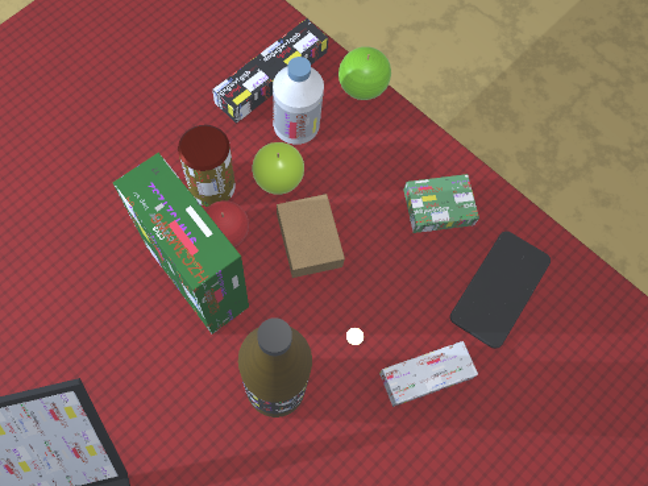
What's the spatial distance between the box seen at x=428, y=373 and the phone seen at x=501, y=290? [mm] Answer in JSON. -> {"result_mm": 159}
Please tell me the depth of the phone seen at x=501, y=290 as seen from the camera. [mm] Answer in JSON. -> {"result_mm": 913}
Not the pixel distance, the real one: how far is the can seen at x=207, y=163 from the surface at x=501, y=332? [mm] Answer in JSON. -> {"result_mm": 437}
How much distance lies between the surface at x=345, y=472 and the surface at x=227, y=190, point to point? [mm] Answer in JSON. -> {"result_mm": 395}
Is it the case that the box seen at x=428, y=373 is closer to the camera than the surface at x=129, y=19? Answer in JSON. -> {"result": true}
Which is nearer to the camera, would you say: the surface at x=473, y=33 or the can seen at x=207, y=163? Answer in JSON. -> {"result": "can seen at x=207, y=163"}
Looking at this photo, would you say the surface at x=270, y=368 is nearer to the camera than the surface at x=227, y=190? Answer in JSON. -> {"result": true}
